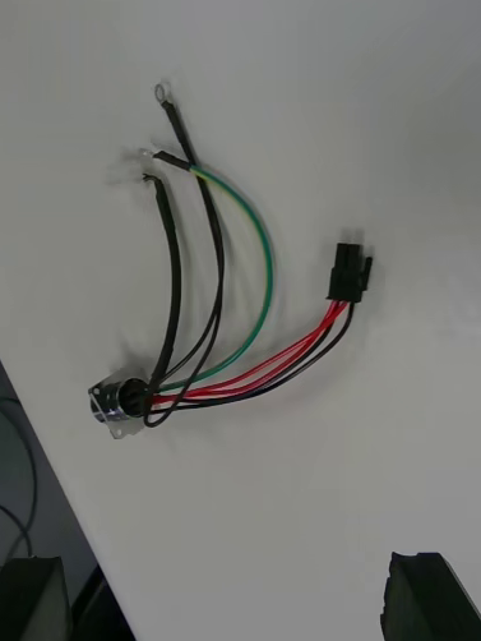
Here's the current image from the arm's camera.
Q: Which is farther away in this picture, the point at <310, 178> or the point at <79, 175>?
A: The point at <79, 175>
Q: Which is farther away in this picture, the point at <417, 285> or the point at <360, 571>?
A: The point at <360, 571>
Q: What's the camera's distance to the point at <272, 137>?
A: 0.218 m
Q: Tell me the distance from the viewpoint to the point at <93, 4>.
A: 0.243 m
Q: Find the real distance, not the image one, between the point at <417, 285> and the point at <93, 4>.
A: 0.200 m
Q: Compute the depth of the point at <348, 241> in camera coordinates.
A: 0.212 m
